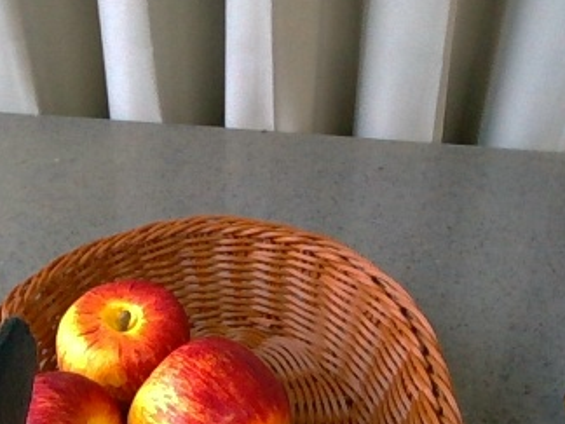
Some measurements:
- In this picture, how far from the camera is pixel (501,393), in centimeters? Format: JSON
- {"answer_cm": 42.3}
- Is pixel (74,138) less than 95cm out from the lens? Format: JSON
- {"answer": true}
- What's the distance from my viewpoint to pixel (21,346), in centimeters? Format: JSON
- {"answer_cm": 9.3}
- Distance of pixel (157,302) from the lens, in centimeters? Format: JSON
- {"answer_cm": 36.2}
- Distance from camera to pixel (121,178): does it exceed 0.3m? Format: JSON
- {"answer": true}
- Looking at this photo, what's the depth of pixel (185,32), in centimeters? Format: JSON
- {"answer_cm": 65.9}
